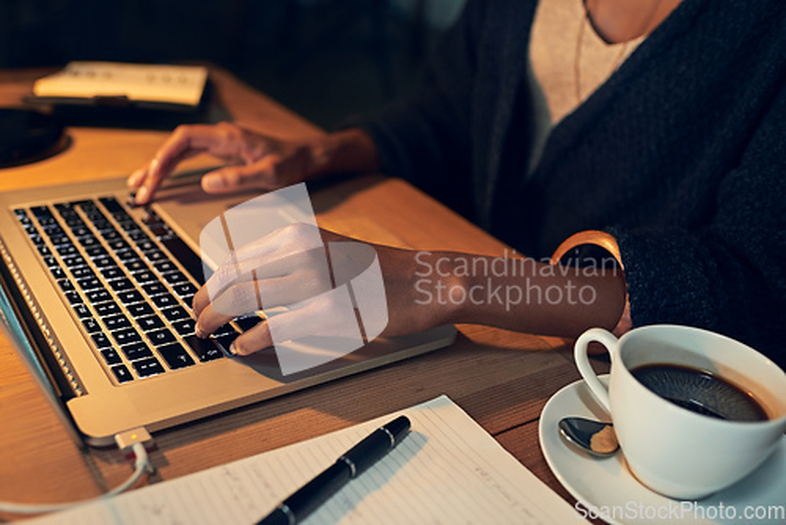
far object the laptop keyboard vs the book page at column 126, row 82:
The book page.
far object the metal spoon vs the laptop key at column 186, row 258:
The laptop key.
